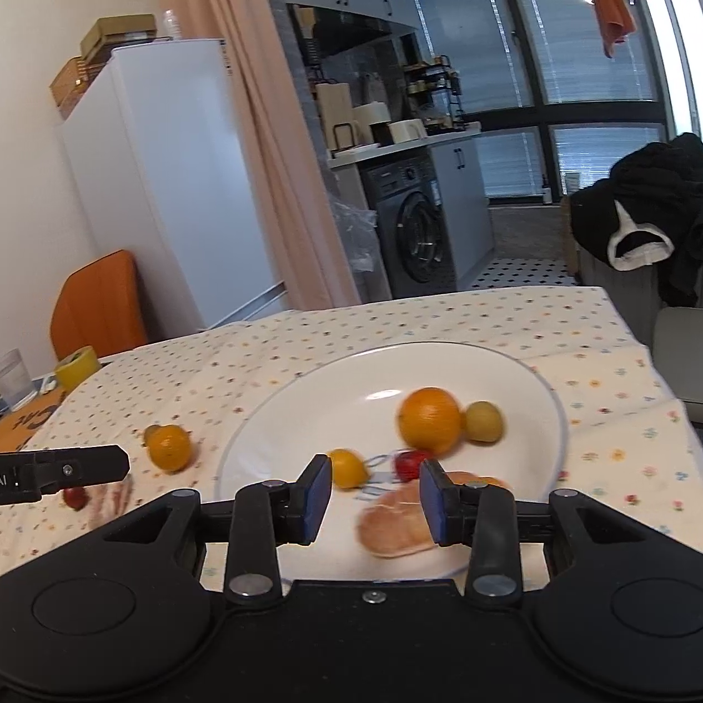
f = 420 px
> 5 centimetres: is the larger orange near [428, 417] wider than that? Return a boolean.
False
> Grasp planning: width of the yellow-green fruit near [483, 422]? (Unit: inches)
1.0
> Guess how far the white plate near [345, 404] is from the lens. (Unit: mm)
310
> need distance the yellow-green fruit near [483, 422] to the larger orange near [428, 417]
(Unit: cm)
3.5
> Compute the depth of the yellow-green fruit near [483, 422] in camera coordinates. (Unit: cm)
24.4
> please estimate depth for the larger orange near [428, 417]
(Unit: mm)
240
